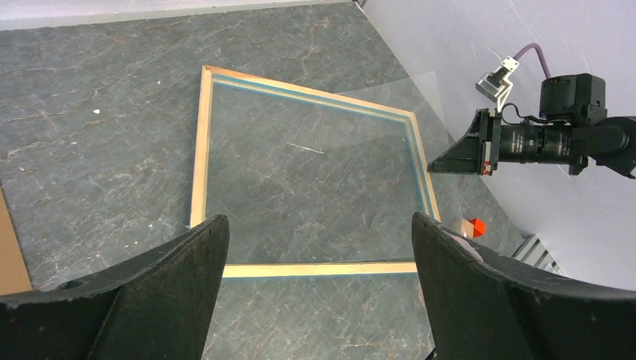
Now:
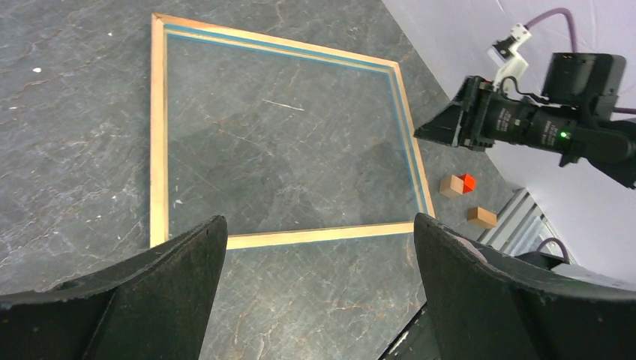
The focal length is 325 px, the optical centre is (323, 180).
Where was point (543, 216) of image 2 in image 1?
[554, 263]
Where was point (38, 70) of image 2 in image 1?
[97, 111]
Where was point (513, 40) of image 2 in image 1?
moved
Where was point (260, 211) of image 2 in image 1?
[280, 246]
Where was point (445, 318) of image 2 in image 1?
on the gripper
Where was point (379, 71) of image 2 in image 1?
[394, 120]
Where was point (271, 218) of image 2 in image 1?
[290, 252]
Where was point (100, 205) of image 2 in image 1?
[138, 232]
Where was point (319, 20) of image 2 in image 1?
[339, 73]
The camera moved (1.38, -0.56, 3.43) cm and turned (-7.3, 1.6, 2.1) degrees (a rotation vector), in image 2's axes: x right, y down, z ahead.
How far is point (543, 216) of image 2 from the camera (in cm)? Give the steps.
In image 1: (554, 263)
Lens distortion: small
Corrected for the turn = (554, 263) rotated by (7.3, -1.6, -2.1) degrees = (538, 211)
Parallax in x = 538 − 543 = -5 px, too small to triangulate
Depth ≈ 72.6 cm
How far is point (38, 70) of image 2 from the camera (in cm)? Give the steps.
In image 1: (97, 111)
Lens distortion: small
Corrected for the turn = (97, 111) rotated by (7.3, -1.6, -2.1) degrees = (72, 73)
Parallax in x = 72 − 38 = 34 px
Pixels from centre = 72 − 323 = -251 px
Depth = (focal length × move right − pixels from centre × move ahead) / parallax = (325 × 1.38 − (-251) × 3.43) / 34 = (448.5 − (-860.93)) / 34 = 1309.43 / 34 = 38.5 cm
